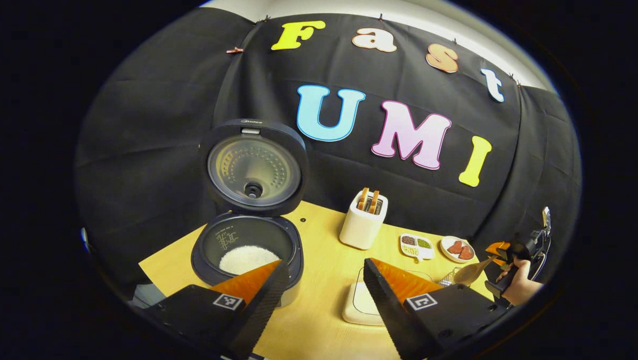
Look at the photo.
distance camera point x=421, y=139 about 66.2 cm
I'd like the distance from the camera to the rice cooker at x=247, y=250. about 39.3 cm
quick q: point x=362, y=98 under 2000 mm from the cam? yes
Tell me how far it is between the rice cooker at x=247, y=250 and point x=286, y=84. about 88.4 cm
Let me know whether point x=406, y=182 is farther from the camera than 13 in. yes
